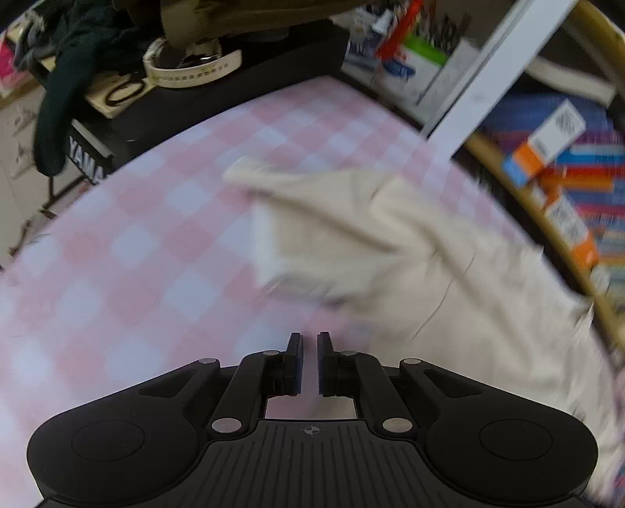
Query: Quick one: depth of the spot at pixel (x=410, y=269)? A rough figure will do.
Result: 214 millimeters.
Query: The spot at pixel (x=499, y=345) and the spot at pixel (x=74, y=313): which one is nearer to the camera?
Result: The spot at pixel (x=74, y=313).
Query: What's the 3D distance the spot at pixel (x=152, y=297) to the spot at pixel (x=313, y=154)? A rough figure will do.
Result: 184 millimeters.
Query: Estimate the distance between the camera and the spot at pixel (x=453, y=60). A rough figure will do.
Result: 309 millimeters.
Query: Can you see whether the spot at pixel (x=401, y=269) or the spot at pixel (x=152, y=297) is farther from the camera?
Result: The spot at pixel (x=401, y=269).
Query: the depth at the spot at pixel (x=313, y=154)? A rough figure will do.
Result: 254 millimeters.
